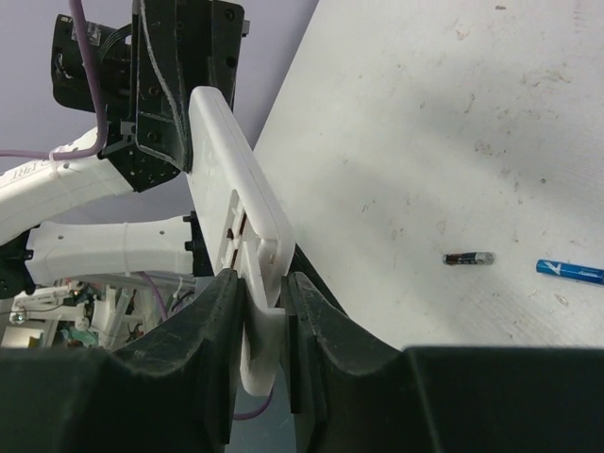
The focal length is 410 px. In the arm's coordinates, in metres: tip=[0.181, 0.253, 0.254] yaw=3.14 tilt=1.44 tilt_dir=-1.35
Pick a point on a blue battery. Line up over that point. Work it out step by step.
Blue battery: at (569, 271)
Going straight down, the gripper lands at: (589, 337)
Gap right in the picture ≈ 0.004 m
Gap up in the picture ≈ 0.044 m
Picture right, in the arm's axes = (cos(yaw), sin(yaw)) = (cos(3.14), sin(3.14)) = (-1.000, 0.002)
Picture up, in the arm's axes = (-sin(yaw), cos(yaw)) = (-0.002, -1.000)
Move = gap right × picture right + gap up × picture up = 0.004 × (-1.000, 0.002) + 0.044 × (-0.002, -1.000) = (-0.004, -0.044) m
Target = tip + move = (0.181, 0.253) + (-0.004, -0.044) = (0.177, 0.209) m
Distance to move = √((-0.004)² + (-0.044)²) = 0.044 m
Lined up before moving (within 0.02 m)? 0.044 ≥ 0.02, so no
